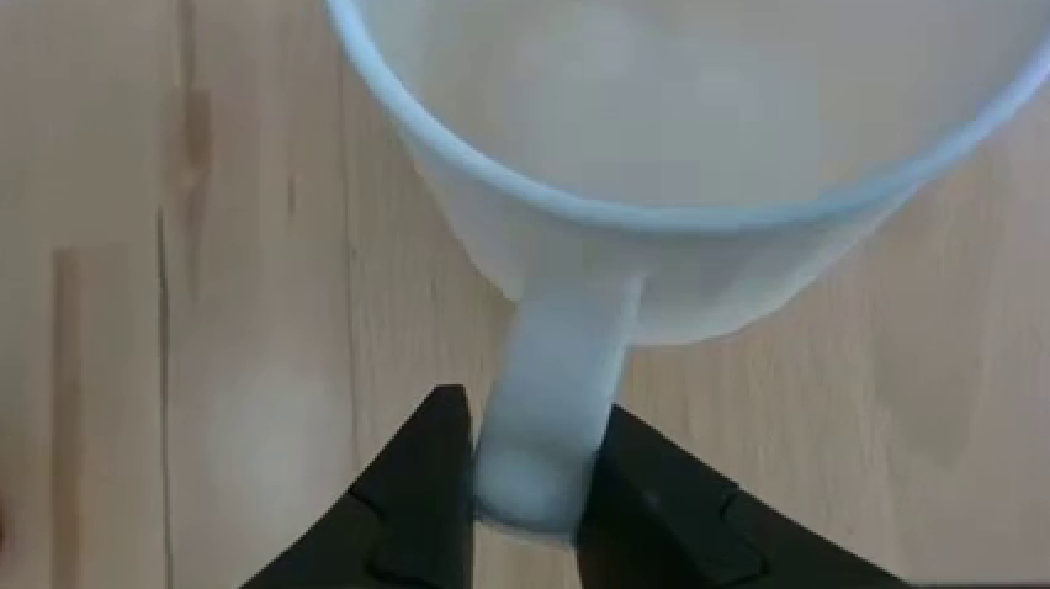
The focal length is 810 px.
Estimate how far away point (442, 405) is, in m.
0.10
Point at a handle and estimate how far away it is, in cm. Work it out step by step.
Pixel: (553, 395)
Opposite edges: (515, 526), (588, 270)
Size in pixels = √((588 - 515)² + (526 - 270)²) = 266 px
True size ≈ 3.0 cm
Depth = focal length × true size / size in pixels = 810 × 3.0 / 266 = 9.1 cm
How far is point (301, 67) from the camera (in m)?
0.35
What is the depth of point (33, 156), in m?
0.34
